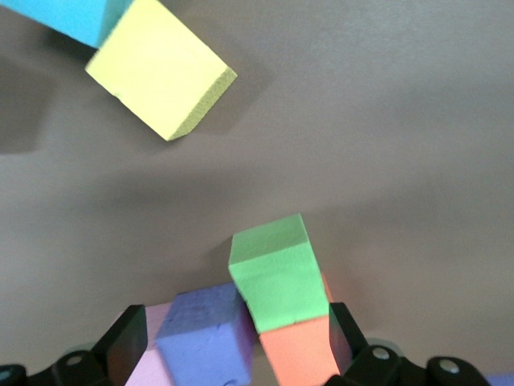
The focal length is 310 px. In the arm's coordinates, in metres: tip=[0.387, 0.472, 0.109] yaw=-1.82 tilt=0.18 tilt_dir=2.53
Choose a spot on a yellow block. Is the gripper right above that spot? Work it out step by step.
Yellow block: pixel (152, 63)
Spot straight below the gripper: (247, 258)
Gap right in the picture: about -0.052 m
Gap up in the picture: about 0.126 m
Picture right, in the arm's axes = (cos(yaw), sin(yaw)) = (cos(-1.82), sin(-1.82)) = (-0.247, -0.969)
Picture up, in the arm's axes = (-sin(yaw), cos(yaw)) = (0.969, -0.247)
Move = gap right * picture right + gap up * picture up = -0.052 * (-0.247, -0.969) + 0.126 * (0.969, -0.247) = (0.135, 0.019) m
New position = tip + move = (0.387, 0.472) + (0.135, 0.019) = (0.522, 0.491) m
Distance to move = sqrt(0.135^2 + 0.019^2) = 0.136 m
Lined up (within 0.02 m)? 0.136 >= 0.02, so no
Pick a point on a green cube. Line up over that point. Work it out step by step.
Green cube: pixel (274, 268)
Spot straight below the gripper: (247, 258)
Gap right in the picture: about 0.019 m
Gap up in the picture: about -0.005 m
Picture right, in the arm's axes = (cos(yaw), sin(yaw)) = (cos(-1.82), sin(-1.82)) = (-0.247, -0.969)
Picture up, in the arm's axes = (-sin(yaw), cos(yaw)) = (0.969, -0.247)
Move = gap right * picture right + gap up * picture up = 0.019 * (-0.247, -0.969) + (-0.005) * (0.969, -0.247) = (-0.010, -0.017) m
New position = tip + move = (0.387, 0.472) + (-0.010, -0.017) = (0.377, 0.455) m
Distance to move = sqrt((-0.010)^2 + (-0.017)^2) = 0.01972 m
Lined up to begin with (within 0.02 m)? 0.01972 < 0.02, so yes
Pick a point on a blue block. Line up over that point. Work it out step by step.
Blue block: pixel (206, 337)
Spot straight below the gripper: (247, 258)
Gap right in the picture: about -0.032 m
Gap up in the picture: about -0.063 m
Picture right, in the arm's axes = (cos(yaw), sin(yaw)) = (cos(-1.82), sin(-1.82)) = (-0.247, -0.969)
Picture up, in the arm's axes = (-sin(yaw), cos(yaw)) = (0.969, -0.247)
Move = gap right * picture right + gap up * picture up = -0.032 * (-0.247, -0.969) + (-0.063) * (0.969, -0.247) = (-0.053, 0.047) m
New position = tip + move = (0.387, 0.472) + (-0.053, 0.047) = (0.334, 0.519) m
Distance to move = sqrt((-0.053)^2 + 0.047^2) = 0.071 m
Lined up to begin with (within 0.02 m)? 0.071 >= 0.02, so no
